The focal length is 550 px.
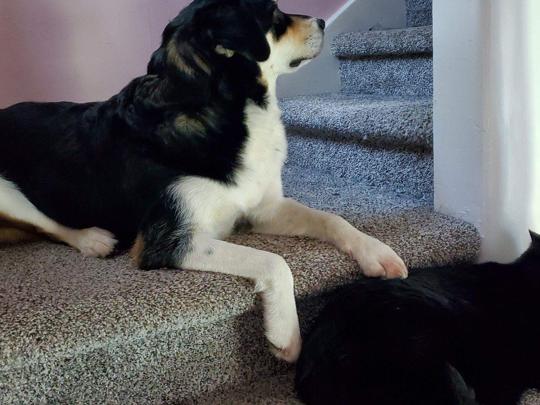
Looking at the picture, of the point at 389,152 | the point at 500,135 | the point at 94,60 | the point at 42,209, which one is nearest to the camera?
the point at 500,135

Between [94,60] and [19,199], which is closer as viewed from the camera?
[19,199]

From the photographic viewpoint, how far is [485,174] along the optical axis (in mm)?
1063

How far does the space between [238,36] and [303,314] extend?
53cm

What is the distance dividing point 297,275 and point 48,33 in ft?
3.77

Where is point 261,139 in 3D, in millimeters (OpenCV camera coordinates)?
(-16, -127, 1100)

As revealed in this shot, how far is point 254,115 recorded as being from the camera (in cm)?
109

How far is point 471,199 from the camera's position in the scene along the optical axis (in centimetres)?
111

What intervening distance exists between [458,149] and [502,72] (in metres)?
0.18

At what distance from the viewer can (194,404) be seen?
3.02 feet

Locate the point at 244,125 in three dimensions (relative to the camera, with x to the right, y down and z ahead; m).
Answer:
(-0.05, -0.15, 1.08)

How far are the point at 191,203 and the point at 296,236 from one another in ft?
0.79

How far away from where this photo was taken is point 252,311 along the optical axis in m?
0.95

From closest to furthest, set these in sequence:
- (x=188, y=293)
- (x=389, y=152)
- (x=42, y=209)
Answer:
1. (x=188, y=293)
2. (x=42, y=209)
3. (x=389, y=152)

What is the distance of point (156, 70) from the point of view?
3.54 feet

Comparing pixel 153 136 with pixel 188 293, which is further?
pixel 153 136

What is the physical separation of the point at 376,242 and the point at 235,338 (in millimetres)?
307

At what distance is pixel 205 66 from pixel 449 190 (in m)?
0.58

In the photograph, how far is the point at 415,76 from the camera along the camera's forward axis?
172cm

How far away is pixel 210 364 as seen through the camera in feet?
3.12

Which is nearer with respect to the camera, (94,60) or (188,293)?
(188,293)

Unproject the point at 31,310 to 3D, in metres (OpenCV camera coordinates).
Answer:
(-0.35, 0.16, 0.83)

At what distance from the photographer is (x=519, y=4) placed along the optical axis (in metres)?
0.97
